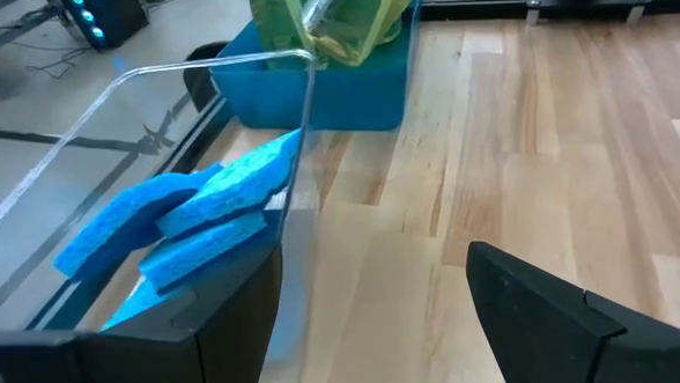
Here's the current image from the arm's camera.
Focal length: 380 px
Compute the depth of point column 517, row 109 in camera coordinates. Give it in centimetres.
35.1 centimetres
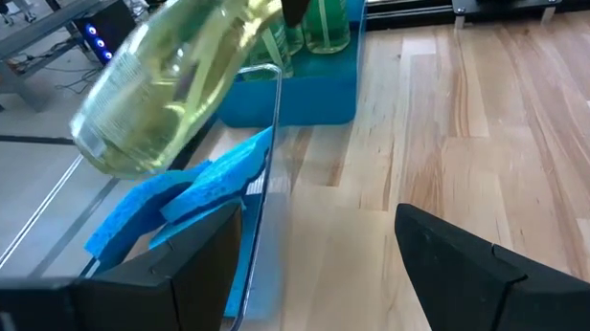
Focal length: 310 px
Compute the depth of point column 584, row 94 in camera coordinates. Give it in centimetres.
31.2 centimetres
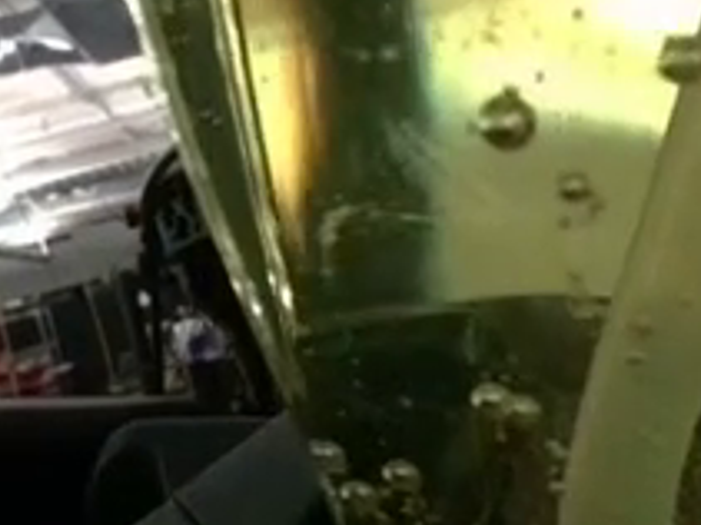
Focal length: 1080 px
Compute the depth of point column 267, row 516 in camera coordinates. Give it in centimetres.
7.4 centimetres
